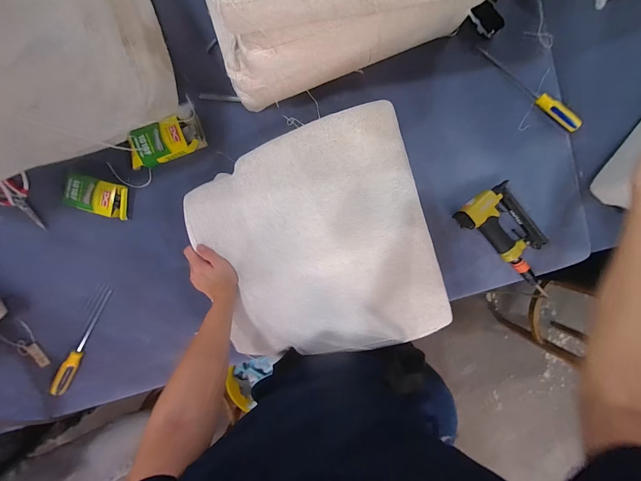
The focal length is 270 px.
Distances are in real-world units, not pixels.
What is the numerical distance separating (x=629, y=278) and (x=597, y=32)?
0.65m

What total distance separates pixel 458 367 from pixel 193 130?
1611mm

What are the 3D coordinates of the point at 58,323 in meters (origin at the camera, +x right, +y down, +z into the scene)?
(-0.681, 0.216, 0.712)

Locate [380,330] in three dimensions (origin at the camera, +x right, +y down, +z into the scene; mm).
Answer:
(129, 193, 586)

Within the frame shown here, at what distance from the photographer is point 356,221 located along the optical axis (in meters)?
0.56

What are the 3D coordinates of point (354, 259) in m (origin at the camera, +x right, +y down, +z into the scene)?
(0.071, 0.039, 0.575)

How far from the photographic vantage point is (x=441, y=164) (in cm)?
64.2

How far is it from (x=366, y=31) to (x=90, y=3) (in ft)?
1.54

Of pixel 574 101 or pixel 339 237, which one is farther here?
pixel 574 101

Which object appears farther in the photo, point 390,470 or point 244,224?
point 244,224

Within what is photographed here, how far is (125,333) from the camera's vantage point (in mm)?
724

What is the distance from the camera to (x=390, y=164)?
21.83 inches

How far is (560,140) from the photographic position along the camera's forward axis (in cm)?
65.1

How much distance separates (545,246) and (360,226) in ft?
1.65

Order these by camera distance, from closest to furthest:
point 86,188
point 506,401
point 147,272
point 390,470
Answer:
point 390,470 < point 86,188 < point 147,272 < point 506,401

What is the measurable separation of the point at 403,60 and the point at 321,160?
0.32 metres

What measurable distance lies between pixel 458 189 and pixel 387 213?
0.731 feet

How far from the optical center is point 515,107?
64.1cm

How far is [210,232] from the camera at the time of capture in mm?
576

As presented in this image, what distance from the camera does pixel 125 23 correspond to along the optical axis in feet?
1.77

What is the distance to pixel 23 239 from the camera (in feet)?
2.16

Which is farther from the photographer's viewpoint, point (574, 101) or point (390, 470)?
point (574, 101)

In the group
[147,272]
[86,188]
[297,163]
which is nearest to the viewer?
[297,163]
